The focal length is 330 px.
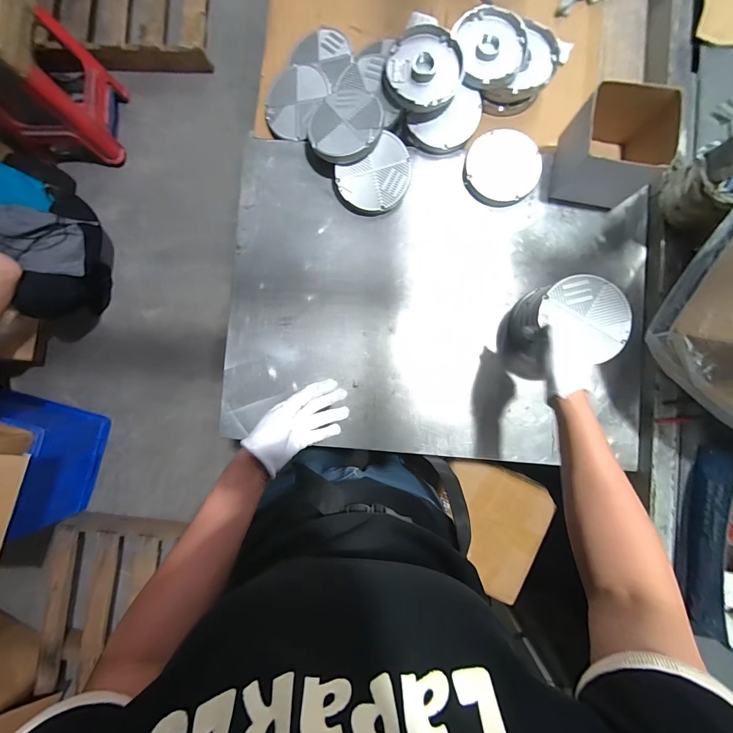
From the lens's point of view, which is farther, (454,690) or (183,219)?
(183,219)

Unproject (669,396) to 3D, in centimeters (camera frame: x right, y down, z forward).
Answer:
(56.7, 5.5, 61.2)

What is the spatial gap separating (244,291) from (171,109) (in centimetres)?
149.2

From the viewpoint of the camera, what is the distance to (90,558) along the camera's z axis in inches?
52.19

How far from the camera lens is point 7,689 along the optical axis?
1.306 m

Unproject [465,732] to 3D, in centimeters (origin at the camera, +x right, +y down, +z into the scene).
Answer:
(5.0, 18.4, 16.5)

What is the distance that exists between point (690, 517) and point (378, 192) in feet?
2.714

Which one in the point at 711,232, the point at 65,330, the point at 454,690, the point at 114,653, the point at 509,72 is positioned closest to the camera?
the point at 454,690

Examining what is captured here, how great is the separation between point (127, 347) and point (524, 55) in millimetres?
1625

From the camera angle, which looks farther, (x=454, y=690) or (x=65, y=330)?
(x=65, y=330)

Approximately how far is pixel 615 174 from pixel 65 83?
1935mm

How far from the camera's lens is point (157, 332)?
140.4 centimetres

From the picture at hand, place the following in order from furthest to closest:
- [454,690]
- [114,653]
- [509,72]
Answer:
[509,72], [114,653], [454,690]

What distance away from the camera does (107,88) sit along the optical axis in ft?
4.507

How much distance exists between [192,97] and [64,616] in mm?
2274

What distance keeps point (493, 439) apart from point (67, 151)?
2239mm

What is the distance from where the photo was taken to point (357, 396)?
63.5cm

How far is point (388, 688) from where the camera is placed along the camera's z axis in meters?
0.182

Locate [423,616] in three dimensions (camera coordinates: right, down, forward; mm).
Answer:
(37, 165, 215)

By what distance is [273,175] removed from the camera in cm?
65.7

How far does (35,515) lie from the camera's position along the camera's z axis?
121.5cm

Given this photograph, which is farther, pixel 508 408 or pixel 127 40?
pixel 127 40

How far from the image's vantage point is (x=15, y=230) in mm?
1080
